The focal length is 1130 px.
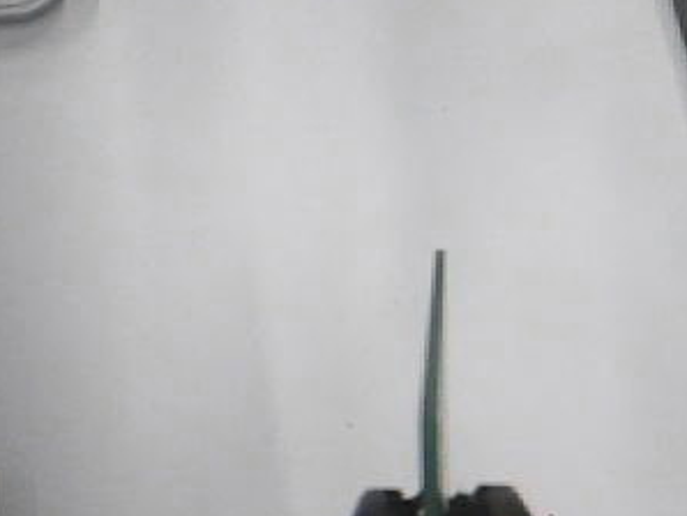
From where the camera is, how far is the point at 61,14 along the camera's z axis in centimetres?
35.8

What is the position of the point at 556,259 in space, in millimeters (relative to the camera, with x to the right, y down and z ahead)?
(61, 0, 318)

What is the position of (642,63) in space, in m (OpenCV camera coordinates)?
(0.091, -0.059, 0.342)

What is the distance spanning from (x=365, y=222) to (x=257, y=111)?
4.9cm

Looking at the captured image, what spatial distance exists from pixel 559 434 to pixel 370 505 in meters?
0.188

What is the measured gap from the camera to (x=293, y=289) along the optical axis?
0.319 m

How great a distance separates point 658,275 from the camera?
1.030ft

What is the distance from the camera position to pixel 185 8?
1.172 feet

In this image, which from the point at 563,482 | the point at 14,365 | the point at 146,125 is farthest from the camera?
the point at 146,125

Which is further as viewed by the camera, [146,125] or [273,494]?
[146,125]

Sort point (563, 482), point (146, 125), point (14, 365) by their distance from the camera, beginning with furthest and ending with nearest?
point (146, 125) > point (14, 365) > point (563, 482)

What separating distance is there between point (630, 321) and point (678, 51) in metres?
0.091

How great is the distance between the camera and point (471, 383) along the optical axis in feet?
1.002

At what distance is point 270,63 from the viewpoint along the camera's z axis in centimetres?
34.8

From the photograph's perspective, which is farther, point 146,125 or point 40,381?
point 146,125

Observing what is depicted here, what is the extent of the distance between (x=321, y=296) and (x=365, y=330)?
1.6 cm

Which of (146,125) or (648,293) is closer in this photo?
(648,293)

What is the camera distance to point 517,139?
33.4cm

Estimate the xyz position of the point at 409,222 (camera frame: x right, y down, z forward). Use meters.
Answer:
(0.019, -0.010, 0.325)

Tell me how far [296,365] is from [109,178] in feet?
0.261

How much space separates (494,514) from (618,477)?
0.629 feet

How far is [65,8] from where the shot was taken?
14.13 inches

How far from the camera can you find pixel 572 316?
311mm
